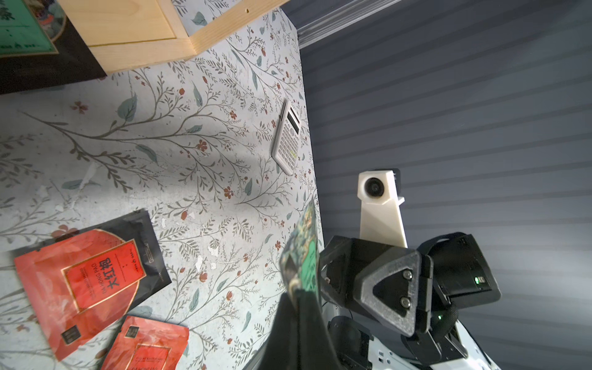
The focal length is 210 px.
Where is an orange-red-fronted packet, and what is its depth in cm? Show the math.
Location: (150, 343)
Edge pixels: (114, 342), (181, 355)
Span in the image = √((181 − 114)² + (355 − 342)²) = 68 px
Actual span ≈ 7.0 cm
Distance from the camera = focal length × actual span ÷ span in the image = 210 × 7.0 ÷ 68 = 21.6 cm
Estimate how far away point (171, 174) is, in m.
0.25
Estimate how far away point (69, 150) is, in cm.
17.2
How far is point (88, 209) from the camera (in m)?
0.18
